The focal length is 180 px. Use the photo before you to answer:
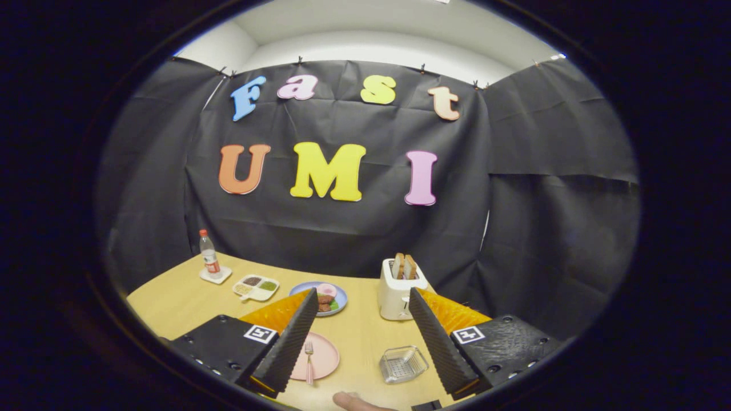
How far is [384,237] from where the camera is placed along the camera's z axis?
854mm

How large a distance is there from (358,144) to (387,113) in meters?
0.248

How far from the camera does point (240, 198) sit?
75.2 centimetres

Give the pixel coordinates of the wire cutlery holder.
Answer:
(403, 363)

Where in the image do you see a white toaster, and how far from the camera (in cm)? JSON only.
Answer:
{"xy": [400, 291], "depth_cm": 43.5}

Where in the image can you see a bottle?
[209, 257]

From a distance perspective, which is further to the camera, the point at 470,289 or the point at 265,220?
the point at 470,289

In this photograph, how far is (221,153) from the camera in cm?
70.6

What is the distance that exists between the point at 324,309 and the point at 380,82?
3.869 feet

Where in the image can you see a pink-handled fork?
(309, 367)

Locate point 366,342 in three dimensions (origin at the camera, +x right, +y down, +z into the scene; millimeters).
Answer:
(-11, 398, 358)

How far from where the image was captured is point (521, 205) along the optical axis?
63.7cm

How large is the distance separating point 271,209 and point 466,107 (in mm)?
1232

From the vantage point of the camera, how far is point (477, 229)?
0.869 metres

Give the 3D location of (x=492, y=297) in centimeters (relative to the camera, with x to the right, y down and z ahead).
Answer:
(63.8, 52.3, 69.2)

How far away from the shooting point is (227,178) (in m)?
0.732

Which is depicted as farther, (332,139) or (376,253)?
(376,253)

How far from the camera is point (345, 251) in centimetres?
83.4

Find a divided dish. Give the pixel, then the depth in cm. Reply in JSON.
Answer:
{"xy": [256, 286], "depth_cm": 50.8}

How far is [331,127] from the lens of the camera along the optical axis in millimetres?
769

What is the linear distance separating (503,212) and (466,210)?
0.683ft

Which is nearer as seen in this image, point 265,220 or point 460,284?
point 265,220
